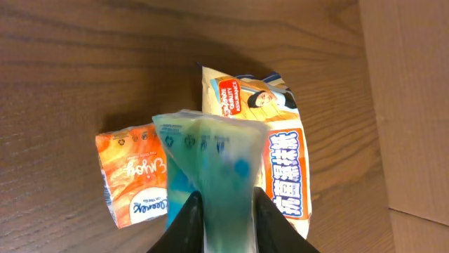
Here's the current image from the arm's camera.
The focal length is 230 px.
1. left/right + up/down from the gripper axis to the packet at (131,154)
7.2 cm left; 2.4 cm down
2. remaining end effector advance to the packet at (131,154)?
8.0 cm
